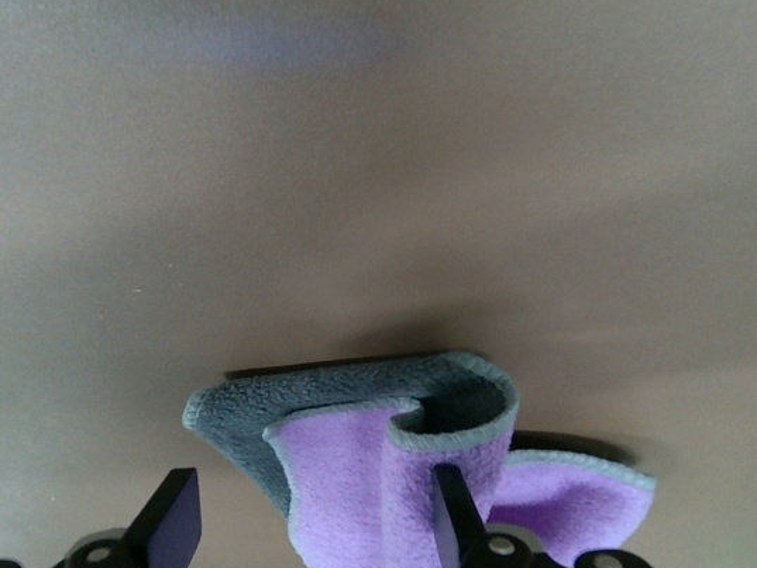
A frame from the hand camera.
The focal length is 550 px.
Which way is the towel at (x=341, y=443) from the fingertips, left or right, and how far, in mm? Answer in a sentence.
That's 7 millimetres to the right.
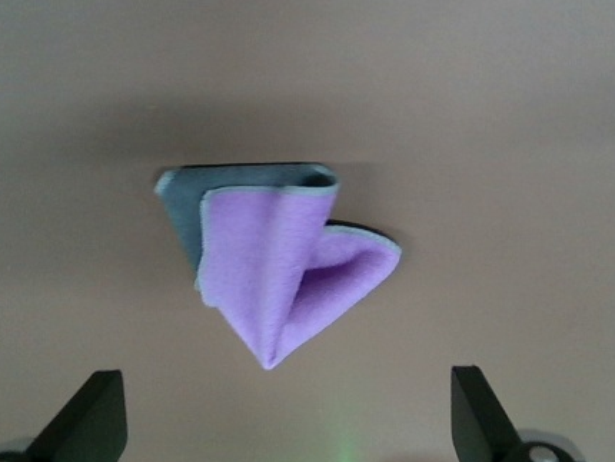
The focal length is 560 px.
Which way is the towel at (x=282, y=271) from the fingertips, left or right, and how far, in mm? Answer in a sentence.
That's 16 millimetres to the left.
